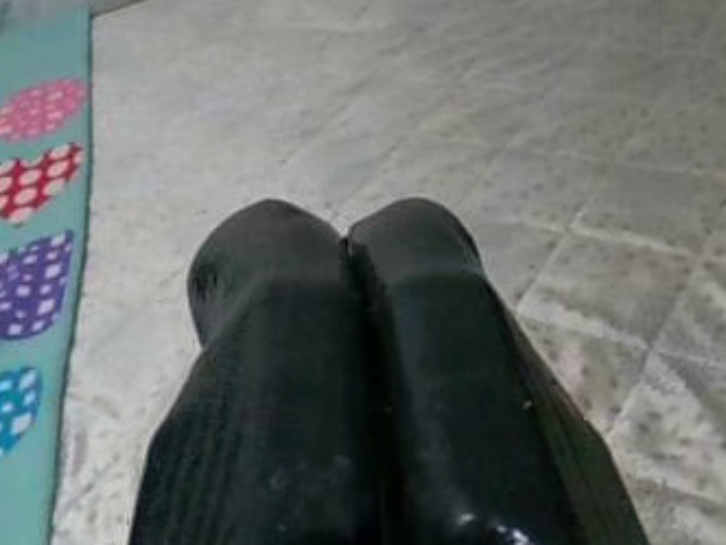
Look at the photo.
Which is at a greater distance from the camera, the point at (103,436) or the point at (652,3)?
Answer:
The farther one is the point at (652,3).
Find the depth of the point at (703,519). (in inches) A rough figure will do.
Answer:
Close to 21 inches.
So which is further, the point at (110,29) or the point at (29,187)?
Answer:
Farther: the point at (110,29)
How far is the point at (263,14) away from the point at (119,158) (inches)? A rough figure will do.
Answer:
I'd say 13 inches.
